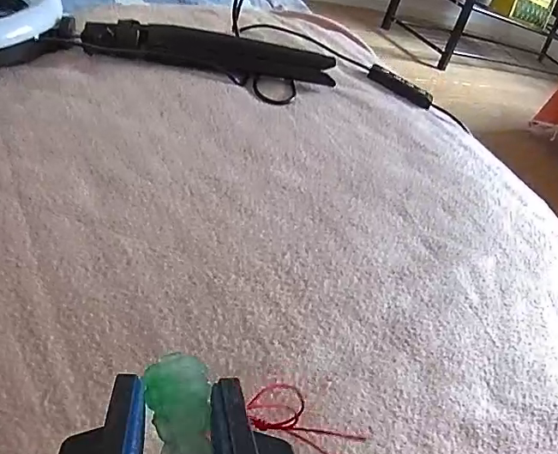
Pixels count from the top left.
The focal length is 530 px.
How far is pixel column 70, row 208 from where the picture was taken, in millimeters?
252 mm
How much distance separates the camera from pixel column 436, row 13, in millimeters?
2192 mm
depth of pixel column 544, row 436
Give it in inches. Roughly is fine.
9 in
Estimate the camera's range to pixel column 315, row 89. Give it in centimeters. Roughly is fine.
45 cm
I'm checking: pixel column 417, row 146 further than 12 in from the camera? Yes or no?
yes
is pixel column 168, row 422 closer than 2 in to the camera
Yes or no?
no
